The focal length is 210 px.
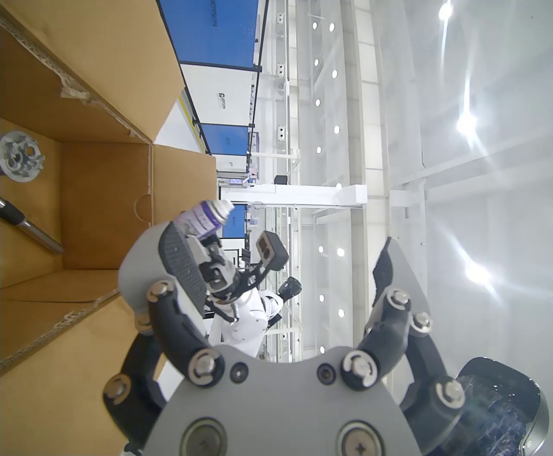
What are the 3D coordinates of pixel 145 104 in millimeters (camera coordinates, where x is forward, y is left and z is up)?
(275, 190, 172)

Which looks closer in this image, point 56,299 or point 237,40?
point 56,299

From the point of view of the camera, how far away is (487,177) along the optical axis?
2.893 meters

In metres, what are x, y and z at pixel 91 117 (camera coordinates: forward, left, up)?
(0.234, 0.231, 0.133)

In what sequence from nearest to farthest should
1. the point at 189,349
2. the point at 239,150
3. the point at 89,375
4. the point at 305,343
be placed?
1. the point at 189,349
2. the point at 89,375
3. the point at 239,150
4. the point at 305,343

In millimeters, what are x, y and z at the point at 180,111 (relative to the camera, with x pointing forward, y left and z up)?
(3018, 1525, 1746)

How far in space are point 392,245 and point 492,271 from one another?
4.180m

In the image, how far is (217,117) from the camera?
11.782 feet

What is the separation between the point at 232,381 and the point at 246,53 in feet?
10.191

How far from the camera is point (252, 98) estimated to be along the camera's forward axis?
10.123 feet

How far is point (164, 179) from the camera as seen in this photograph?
14.47 inches

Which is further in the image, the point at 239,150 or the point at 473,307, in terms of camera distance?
the point at 239,150

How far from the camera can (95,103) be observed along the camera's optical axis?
204mm

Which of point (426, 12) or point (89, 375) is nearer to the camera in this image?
point (89, 375)

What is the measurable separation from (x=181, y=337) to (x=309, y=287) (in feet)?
22.402

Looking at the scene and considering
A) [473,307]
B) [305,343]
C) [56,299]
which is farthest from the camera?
[305,343]

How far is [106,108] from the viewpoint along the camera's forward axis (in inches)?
8.59

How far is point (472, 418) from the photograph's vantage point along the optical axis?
322 mm

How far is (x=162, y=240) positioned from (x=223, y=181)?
6102 mm

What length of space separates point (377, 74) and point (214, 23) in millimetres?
4163

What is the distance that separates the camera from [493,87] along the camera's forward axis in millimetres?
2575

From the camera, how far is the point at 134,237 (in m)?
0.353

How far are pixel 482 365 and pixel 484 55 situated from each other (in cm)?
435.2
